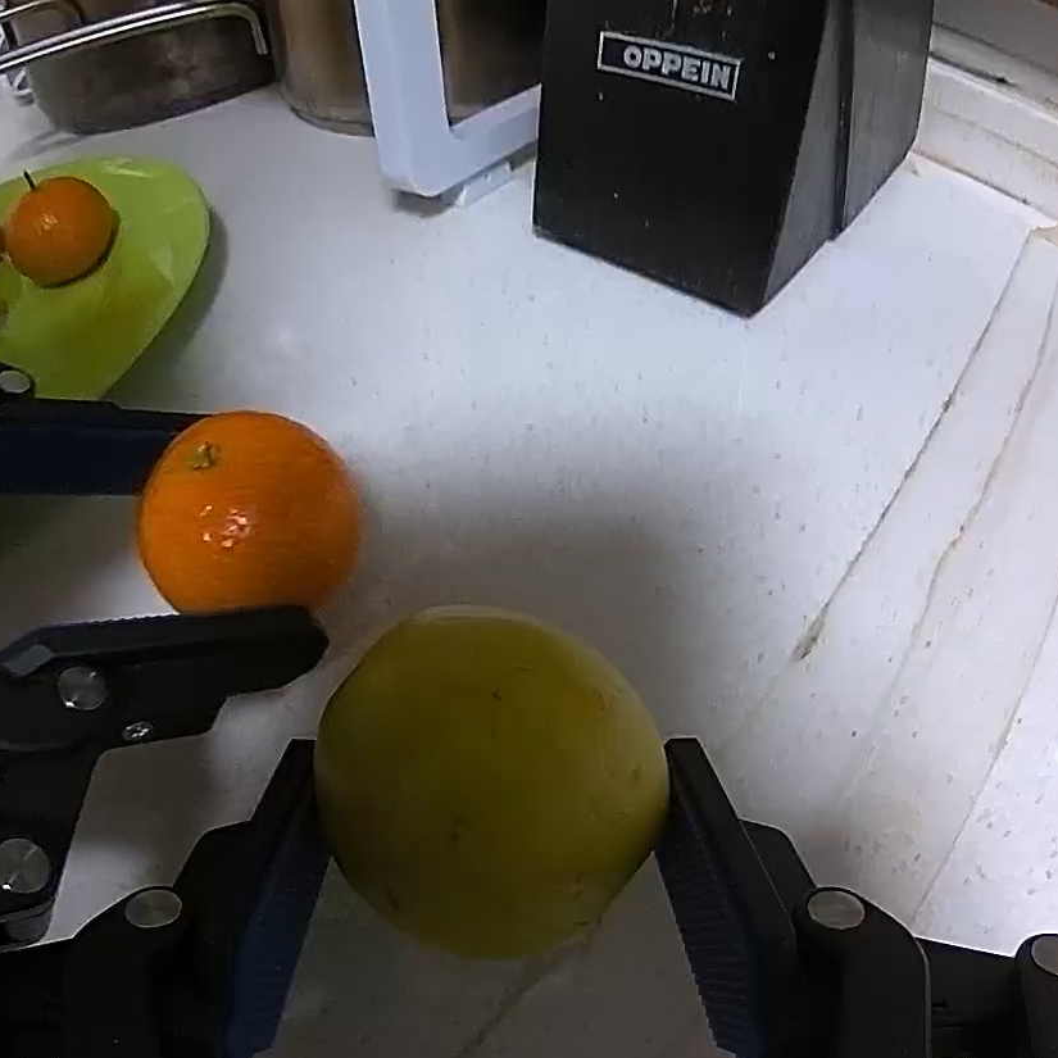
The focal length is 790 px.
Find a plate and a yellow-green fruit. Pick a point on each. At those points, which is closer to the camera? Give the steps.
Plate: pixel (149, 278), depth ≈ 22.2 cm
Yellow-green fruit: pixel (491, 779), depth ≈ 8.7 cm
Compare the depths: 8.7 < 22.2
Closer to the camera: yellow-green fruit
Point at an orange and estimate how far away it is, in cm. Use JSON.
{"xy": [251, 529], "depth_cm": 12.4}
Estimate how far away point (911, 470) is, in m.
0.179
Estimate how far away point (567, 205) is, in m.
0.226
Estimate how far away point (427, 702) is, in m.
0.093
